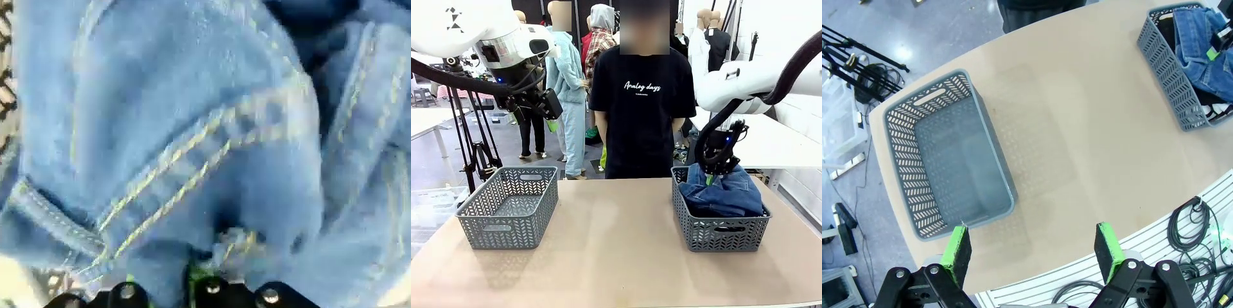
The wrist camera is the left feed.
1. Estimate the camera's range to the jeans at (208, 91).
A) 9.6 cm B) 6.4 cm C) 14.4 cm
A)
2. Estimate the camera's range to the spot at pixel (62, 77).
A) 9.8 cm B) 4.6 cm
A)
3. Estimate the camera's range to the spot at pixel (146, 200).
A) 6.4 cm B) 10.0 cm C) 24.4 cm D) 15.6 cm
B)
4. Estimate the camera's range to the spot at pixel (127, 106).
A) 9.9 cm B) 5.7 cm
A)
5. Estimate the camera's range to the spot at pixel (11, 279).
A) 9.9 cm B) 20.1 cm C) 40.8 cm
C)
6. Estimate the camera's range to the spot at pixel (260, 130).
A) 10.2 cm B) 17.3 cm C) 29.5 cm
A)
